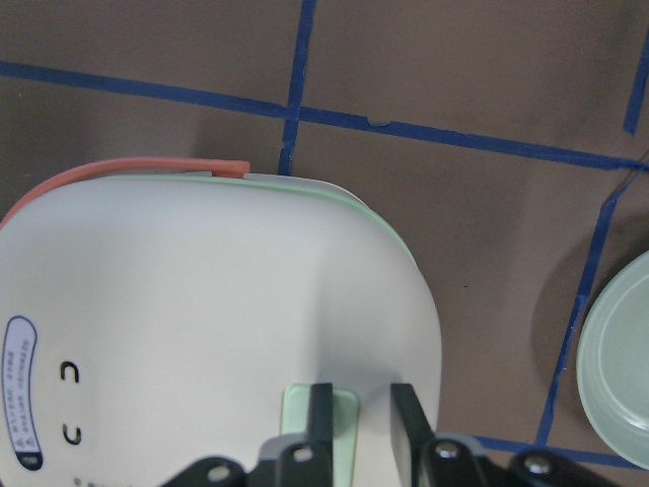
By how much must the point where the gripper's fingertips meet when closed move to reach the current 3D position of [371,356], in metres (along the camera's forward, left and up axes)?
(0.006, -0.004, 0.019)

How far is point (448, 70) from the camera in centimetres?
33.3

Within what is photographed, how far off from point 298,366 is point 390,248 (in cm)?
5.5

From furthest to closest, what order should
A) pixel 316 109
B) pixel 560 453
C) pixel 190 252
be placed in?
pixel 560 453 > pixel 316 109 > pixel 190 252

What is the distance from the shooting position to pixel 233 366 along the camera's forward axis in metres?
0.168

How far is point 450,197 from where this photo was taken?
350 millimetres

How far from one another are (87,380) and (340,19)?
27.5 cm

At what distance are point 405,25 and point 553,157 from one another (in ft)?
0.472

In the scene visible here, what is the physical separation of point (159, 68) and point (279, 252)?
237 millimetres

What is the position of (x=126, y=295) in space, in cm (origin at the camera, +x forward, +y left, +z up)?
(16.7, 7.3, -2.0)

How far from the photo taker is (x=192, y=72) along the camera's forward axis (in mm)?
335

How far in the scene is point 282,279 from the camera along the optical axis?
0.163 meters

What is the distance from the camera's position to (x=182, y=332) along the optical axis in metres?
0.168

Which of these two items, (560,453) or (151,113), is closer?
(151,113)

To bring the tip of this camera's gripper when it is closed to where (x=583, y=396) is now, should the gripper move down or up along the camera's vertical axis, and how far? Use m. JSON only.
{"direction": "down", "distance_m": 0.058}

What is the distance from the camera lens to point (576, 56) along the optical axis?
0.331 metres

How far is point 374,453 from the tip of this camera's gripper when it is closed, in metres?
0.020

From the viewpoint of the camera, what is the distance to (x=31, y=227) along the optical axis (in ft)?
0.560

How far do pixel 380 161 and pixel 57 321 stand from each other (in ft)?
0.782

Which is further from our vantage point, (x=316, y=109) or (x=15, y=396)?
(x=316, y=109)

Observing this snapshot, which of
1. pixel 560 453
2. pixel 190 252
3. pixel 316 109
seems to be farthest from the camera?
pixel 560 453

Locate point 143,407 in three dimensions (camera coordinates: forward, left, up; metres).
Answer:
(0.173, 0.069, -0.062)

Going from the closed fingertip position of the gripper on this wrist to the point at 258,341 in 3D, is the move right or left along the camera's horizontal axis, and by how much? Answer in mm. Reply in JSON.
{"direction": "left", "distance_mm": 36}

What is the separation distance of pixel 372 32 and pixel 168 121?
15.9 cm

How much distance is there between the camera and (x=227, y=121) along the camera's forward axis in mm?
341

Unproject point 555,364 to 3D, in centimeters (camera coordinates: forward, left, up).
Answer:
(37.5, -18.0, -10.0)
